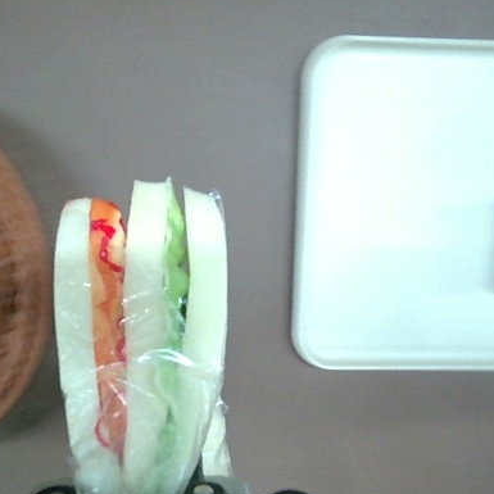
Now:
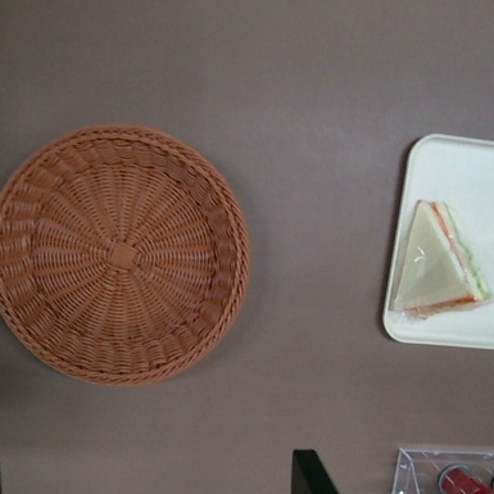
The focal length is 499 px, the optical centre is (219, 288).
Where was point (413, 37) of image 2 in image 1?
out of view
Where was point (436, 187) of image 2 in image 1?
[355, 122]
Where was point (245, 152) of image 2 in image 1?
[44, 96]
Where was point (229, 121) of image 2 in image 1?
[11, 49]
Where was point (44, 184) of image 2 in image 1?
out of view
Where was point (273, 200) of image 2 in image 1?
[100, 168]
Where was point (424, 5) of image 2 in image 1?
out of view
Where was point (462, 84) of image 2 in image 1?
out of view
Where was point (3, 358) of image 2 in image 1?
out of view
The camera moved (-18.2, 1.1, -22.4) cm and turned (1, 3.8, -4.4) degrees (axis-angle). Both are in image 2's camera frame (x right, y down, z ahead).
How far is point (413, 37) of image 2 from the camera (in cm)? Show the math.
Same point in image 1: out of view, so can't triangulate
Depth by eye ≈ 59.7 cm
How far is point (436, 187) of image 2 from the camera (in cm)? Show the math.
Same point in image 1: (355, 122)
Lens distortion: small
With the camera's turn undone = (355, 122) rotated by (-1, -3.8, 4.4) degrees = (331, 144)
Shift in x = 331 − 436 = -105 px
Pixels from centre = 331 − 219 = 112 px
Depth = (focal length × move right − pixels from centre × move ahead) / shift = (499 × (-18.2) − 112 × (-22.4)) / (-105) = (-9081.8 − (-2508.8)) / (-105) = -6573 / (-105) = 62.6 cm
